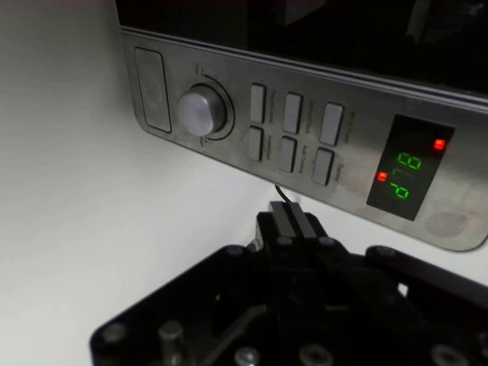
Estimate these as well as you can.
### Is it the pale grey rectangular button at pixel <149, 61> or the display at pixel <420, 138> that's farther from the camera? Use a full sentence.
Of the pale grey rectangular button at pixel <149, 61> and the display at pixel <420, 138>, the one with the larger depth is the pale grey rectangular button.

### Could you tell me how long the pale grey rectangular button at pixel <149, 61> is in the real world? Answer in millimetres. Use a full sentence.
Along its longest axis, the pale grey rectangular button at pixel <149, 61> measures 57 mm.

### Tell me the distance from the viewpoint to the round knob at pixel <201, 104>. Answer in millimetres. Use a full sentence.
The round knob at pixel <201, 104> is at a depth of 223 mm.

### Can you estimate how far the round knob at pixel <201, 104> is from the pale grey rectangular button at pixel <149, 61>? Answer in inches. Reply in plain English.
Straight-line distance, the pale grey rectangular button at pixel <149, 61> to the round knob at pixel <201, 104>: 2.1 in.

